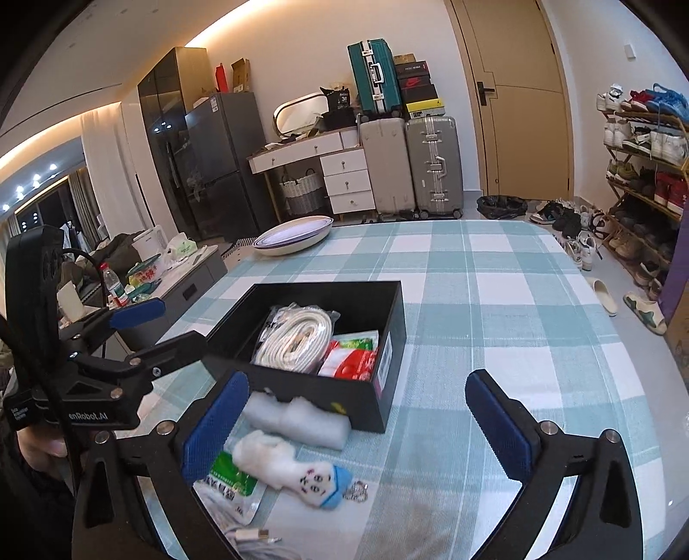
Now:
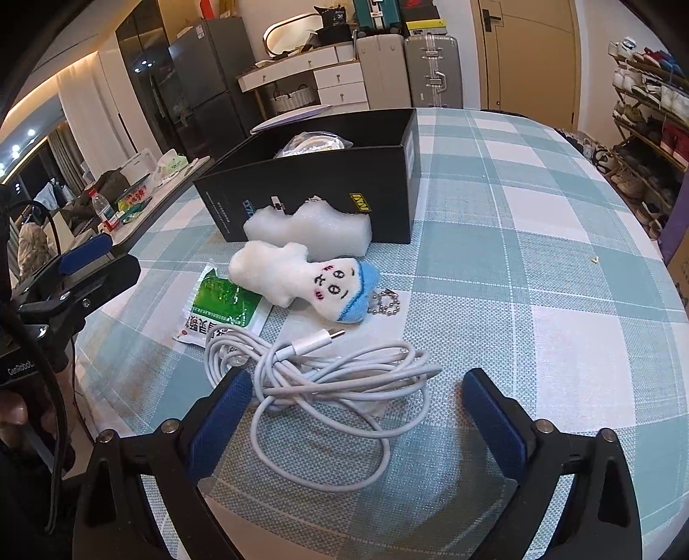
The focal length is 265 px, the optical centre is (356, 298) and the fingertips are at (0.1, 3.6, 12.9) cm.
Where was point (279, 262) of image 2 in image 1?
[273, 461]
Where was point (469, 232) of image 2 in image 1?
[440, 419]
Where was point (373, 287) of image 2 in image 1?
[345, 486]
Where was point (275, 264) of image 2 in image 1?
[270, 463]
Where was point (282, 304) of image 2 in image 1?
[276, 487]
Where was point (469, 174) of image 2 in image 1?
[453, 335]
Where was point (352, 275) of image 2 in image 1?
[328, 480]
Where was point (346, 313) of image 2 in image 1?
[324, 504]
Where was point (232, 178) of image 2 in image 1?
[228, 365]
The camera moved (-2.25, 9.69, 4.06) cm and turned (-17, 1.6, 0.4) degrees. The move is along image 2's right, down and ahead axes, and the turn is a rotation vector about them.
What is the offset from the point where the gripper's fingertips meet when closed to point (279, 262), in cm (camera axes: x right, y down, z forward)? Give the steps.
Same point in image 1: (273, 461)
Lens distortion: too large to triangulate
Depth by eye ≈ 16.1 cm
Right of the camera ≈ -4.9 cm
Down from the camera ≈ -2.2 cm
Offset = (right, down, depth) − fingertips = (-4.9, -2.2, 16.1) − (0.1, 3.6, 12.9) = (-5.0, -5.8, 3.2) cm
Is that point where the fingertips would close? no
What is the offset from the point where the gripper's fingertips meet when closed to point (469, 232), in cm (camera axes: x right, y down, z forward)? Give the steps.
Same point in image 1: (440, 419)
Lens distortion: too large to triangulate
Depth by eye ≈ 20.2 cm
Right of the camera ≈ 9.3 cm
Down from the camera ≈ -5.5 cm
Offset = (right, down, depth) − fingertips = (9.3, -5.5, 20.2) − (0.1, 3.6, 12.9) = (9.2, -9.1, 7.3) cm
Is that point where the fingertips would close? no
